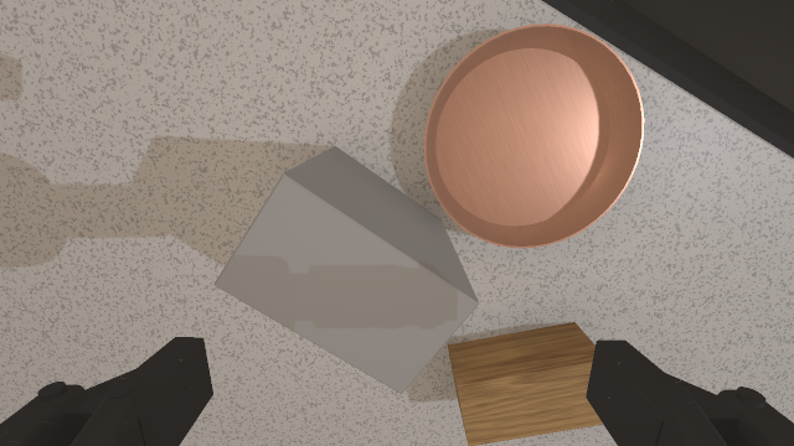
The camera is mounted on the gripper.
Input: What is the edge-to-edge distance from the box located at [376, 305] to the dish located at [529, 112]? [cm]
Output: 0.8 cm
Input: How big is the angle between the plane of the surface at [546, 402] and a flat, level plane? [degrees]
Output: 0 deg
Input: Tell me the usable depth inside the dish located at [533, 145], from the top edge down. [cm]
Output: 2.0 cm
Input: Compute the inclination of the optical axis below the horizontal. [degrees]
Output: 74 deg
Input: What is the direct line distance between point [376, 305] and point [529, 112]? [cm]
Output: 17.0 cm
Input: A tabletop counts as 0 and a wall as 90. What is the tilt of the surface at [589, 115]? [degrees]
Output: 0 deg
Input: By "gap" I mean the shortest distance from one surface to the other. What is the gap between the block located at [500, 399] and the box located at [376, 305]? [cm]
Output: 7.2 cm
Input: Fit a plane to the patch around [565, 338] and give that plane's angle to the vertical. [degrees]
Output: 0 deg
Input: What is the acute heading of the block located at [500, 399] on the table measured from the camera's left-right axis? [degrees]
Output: 11 deg
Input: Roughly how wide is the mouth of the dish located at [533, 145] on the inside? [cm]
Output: 13.2 cm
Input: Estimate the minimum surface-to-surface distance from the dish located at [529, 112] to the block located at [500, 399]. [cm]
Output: 7.9 cm
